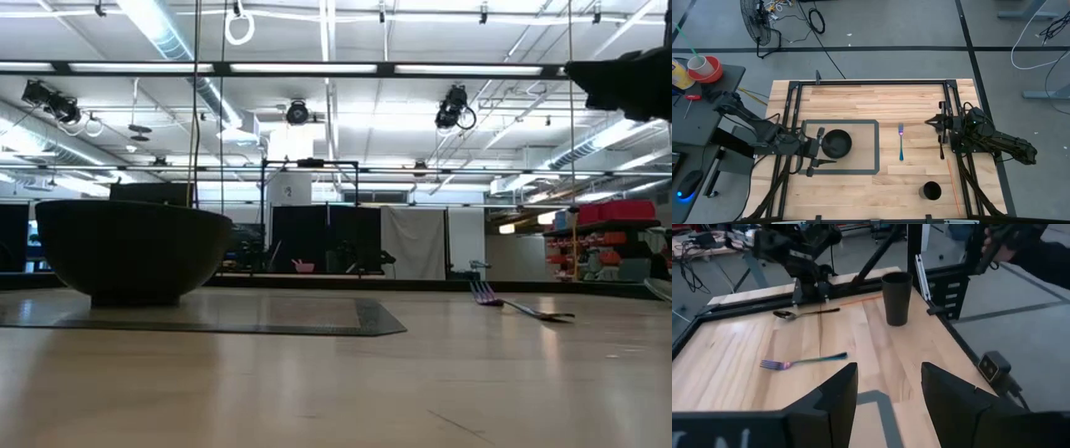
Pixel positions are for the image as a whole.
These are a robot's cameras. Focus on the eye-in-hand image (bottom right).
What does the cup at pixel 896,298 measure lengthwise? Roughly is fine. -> 139 millimetres
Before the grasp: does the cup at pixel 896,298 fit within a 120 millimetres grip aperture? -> yes
